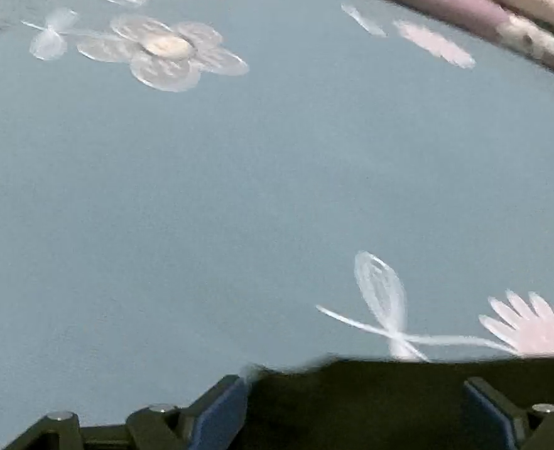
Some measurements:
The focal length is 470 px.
The bed at (233, 197) has a depth from the camera of 13 inches.
The depth offset of point (348, 47) relative to point (188, 140) is 9 inches.
For point (55, 430) versus point (56, 388), the deeper object is point (56, 388).
